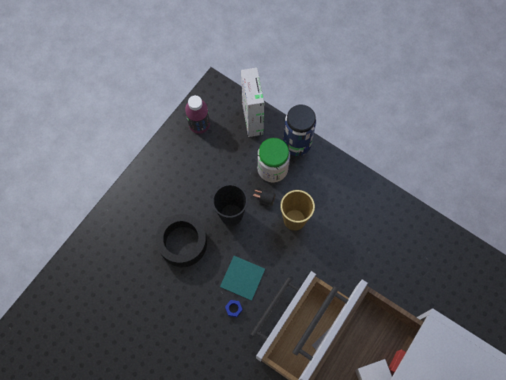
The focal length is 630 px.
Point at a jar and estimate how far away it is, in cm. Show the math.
Pixel: (273, 160)
Endpoints: (258, 159), (288, 159)
Size in the image = 288 - 258 = 30 px
Actual size ≈ 6.7 cm
Distance = focal length × actual size / size in the image = 630 × 6.7 / 30 = 140.7 cm
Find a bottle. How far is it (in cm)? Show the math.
Pixel: (197, 115)
Endpoints: (186, 116), (207, 112)
Size in the image = √((207 - 186)² + (116 - 112)²) = 21 px
Actual size ≈ 4.8 cm
Distance = focal length × actual size / size in the image = 630 × 4.8 / 21 = 144.0 cm
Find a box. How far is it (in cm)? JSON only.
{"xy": [252, 101], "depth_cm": 132.7}
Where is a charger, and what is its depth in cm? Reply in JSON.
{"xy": [266, 197], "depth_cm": 139.6}
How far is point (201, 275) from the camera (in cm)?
137.3
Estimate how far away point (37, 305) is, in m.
1.352
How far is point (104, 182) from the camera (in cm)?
220.1
